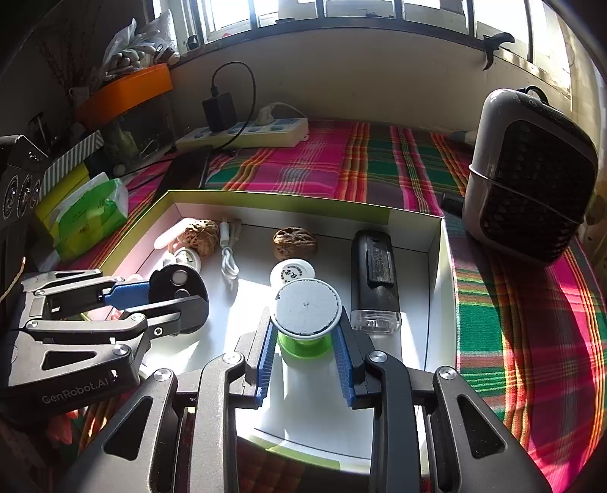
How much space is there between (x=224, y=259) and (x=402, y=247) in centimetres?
13.1

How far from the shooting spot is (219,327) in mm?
139

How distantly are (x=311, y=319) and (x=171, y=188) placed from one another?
26.2 centimetres

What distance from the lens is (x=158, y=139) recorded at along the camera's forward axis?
0.439m

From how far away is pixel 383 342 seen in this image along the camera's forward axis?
0.121m

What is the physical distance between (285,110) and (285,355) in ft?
1.330

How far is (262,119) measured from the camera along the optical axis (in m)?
0.334

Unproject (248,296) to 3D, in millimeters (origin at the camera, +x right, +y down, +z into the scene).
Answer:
(-36, 28, 152)

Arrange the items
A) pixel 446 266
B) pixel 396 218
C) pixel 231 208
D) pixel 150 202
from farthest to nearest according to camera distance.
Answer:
1. pixel 150 202
2. pixel 231 208
3. pixel 396 218
4. pixel 446 266

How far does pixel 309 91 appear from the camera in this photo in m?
0.372

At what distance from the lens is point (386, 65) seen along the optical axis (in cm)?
29.1

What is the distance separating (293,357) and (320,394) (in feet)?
0.087

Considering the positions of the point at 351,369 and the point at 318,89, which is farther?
the point at 318,89

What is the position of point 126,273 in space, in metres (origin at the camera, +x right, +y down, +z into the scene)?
(-0.156, 0.017, 0.166)

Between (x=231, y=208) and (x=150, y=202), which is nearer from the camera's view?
(x=231, y=208)

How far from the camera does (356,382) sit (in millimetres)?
72

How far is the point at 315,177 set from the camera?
0.803ft

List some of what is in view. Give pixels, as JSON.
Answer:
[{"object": "grey heater", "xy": [531, 190]}]
